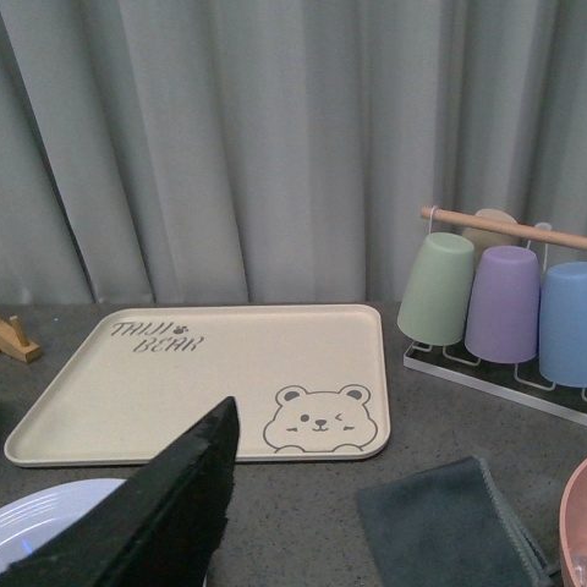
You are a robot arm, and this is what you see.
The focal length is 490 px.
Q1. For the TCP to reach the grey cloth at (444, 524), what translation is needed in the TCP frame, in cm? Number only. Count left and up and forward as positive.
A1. -5.6, -28.7, 17.5

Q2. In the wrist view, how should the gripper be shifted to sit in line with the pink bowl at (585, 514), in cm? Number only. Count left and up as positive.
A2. -14.9, -23.6

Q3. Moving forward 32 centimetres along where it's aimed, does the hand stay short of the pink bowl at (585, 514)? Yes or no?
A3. no

